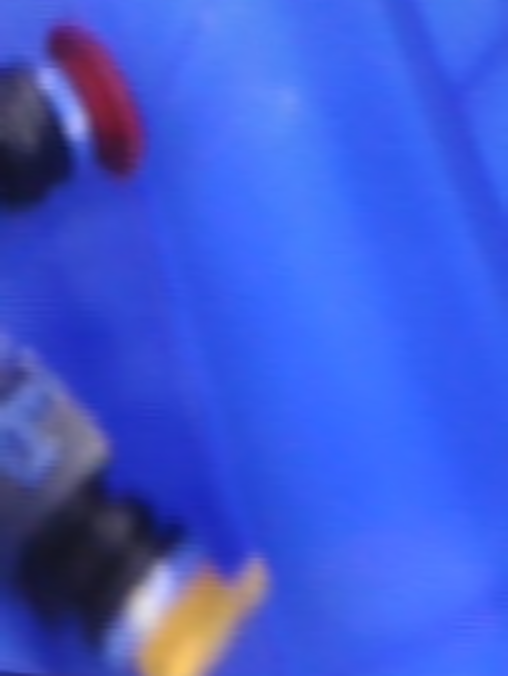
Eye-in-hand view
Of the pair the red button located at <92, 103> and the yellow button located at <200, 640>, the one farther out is the red button.
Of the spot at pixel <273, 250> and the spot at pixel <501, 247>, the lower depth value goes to the spot at pixel <501, 247>.
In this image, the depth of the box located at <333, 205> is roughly 9.4 inches.
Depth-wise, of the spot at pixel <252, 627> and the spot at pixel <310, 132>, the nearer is the spot at pixel <310, 132>.
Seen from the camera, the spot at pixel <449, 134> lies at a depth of 8.1 inches.
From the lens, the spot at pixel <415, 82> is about 8.3 inches away.
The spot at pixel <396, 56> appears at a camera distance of 8.5 inches.
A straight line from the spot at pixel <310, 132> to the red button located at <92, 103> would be 2.6 inches long.
